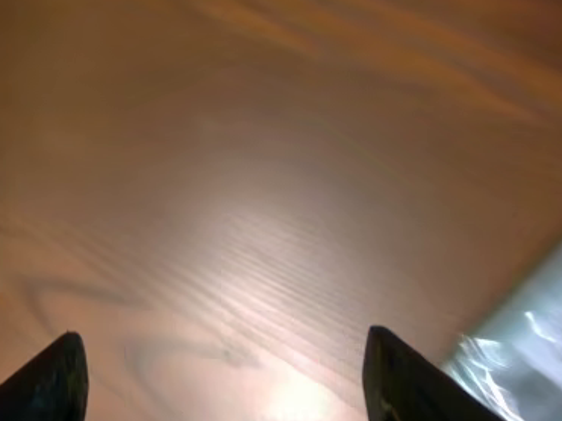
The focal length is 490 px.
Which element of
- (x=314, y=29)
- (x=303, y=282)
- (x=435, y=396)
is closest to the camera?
(x=435, y=396)

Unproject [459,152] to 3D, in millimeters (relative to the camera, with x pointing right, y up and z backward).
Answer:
(85, 28, -249)

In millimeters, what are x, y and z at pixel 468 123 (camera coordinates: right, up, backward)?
(88, 42, -245)

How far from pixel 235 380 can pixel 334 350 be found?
68mm

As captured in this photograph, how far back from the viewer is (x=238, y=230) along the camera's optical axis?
11.41 inches

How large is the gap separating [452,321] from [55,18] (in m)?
0.299

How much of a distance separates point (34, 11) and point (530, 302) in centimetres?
33.5

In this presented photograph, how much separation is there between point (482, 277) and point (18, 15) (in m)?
0.327

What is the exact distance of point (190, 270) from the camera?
0.304 metres

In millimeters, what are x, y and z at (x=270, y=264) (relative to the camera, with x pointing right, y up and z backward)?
(-7, -31, -287)

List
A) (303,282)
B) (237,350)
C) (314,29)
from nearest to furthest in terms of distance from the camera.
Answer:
(314,29), (303,282), (237,350)

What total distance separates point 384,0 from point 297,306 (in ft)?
0.553

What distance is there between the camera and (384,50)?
0.819 feet

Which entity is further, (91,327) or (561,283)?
(91,327)

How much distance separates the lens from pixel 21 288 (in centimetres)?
35.2

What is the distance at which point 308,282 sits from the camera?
283mm

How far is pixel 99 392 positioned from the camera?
34.5 centimetres

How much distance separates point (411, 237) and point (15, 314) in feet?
0.964

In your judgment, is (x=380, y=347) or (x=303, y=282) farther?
(x=303, y=282)

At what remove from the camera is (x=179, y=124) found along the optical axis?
0.289m

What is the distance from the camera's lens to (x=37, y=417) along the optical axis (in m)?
0.070

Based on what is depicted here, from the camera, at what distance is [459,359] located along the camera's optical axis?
10.20 inches

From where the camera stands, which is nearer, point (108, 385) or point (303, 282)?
point (303, 282)
